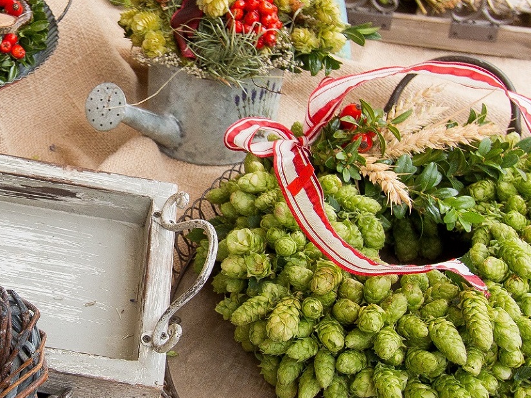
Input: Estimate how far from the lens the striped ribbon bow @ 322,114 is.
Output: The striped ribbon bow @ 322,114 sits about 86.8 centimetres away.
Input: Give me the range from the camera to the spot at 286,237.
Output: Its depth is about 80.3 centimetres.
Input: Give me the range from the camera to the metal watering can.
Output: Its depth is about 97.3 centimetres.
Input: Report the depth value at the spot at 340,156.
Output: It's about 84.2 centimetres away.
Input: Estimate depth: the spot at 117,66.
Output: About 110.2 centimetres.
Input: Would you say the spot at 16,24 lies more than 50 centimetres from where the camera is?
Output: yes
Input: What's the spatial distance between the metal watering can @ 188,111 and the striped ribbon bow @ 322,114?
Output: That's roughly 16.1 centimetres.
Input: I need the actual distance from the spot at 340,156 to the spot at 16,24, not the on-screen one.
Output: Roughly 36.5 centimetres in a straight line.
